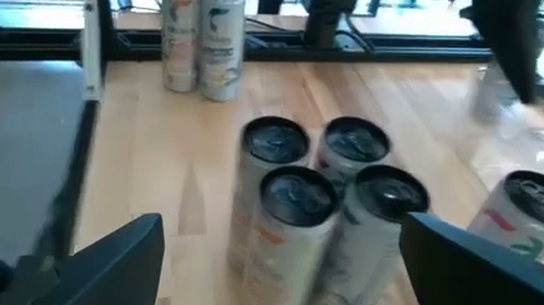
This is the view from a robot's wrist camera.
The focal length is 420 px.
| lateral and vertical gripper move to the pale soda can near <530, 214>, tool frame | 18 centimeters right, 8 centimeters down. |
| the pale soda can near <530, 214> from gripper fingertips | 26 centimeters. |
